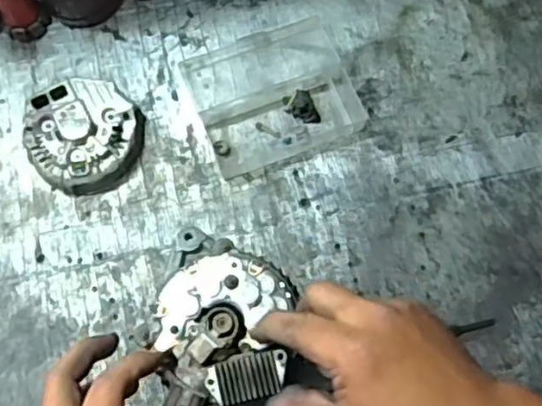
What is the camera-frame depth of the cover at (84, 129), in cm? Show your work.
Edges: (22, 135), (144, 135)
Actual span across the line of sight ≈ 12.4 cm
Apparent span = 144 − 22 = 122 px
Focal length ≈ 640 px
Depth = focal length × actual span / apparent span = 640 × 12.4 / 122 = 65.0 cm
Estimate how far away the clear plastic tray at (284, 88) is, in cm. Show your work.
Edges: (200, 124), (345, 68)
Actual span across the line of sight ≈ 16.3 cm
Apparent span = √((345 − 200)² + (124 − 68)²) = 155 px
Depth = focal length × actual span / apparent span = 640 × 16.3 / 155 = 67.3 cm
